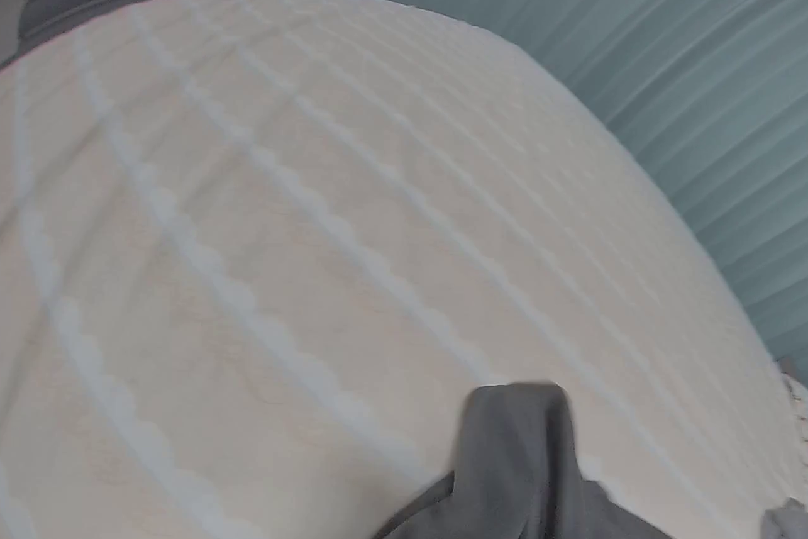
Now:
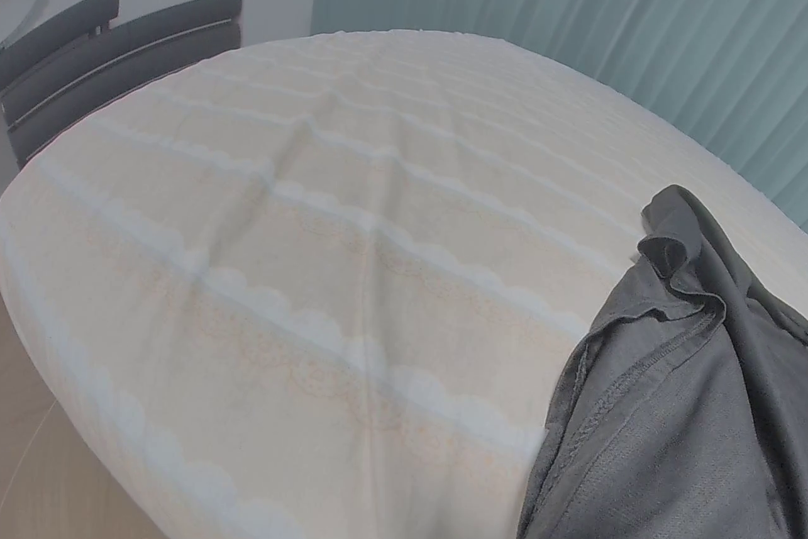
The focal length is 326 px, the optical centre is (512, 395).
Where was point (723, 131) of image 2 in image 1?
[724, 219]
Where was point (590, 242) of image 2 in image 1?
[243, 517]
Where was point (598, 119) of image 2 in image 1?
[543, 174]
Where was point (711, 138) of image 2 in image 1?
[708, 224]
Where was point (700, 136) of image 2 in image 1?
[697, 218]
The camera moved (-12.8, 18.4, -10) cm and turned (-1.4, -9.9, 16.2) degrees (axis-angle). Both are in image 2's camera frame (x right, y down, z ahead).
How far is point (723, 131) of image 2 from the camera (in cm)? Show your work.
Match in image 1: (724, 219)
Lens distortion: too large to triangulate
Depth by eye ≈ 98.9 cm
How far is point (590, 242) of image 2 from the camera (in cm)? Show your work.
Match in image 1: (243, 517)
Lens distortion: too large to triangulate
Depth by eye ≈ 22.1 cm
